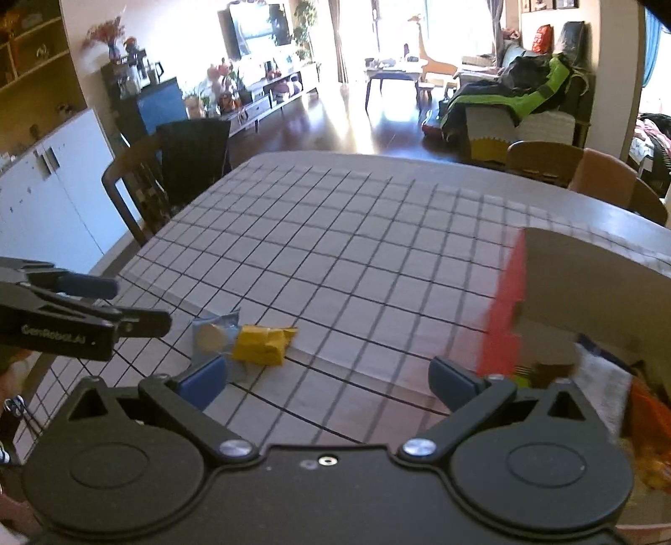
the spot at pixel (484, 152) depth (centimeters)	159.6
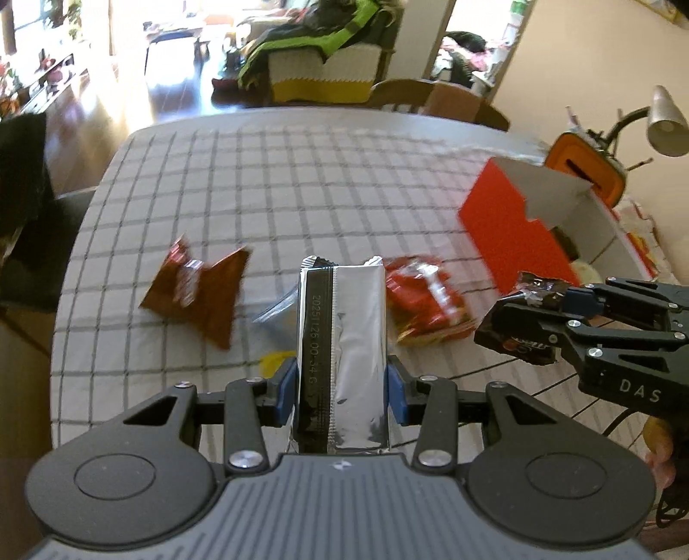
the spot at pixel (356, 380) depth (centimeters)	13.5
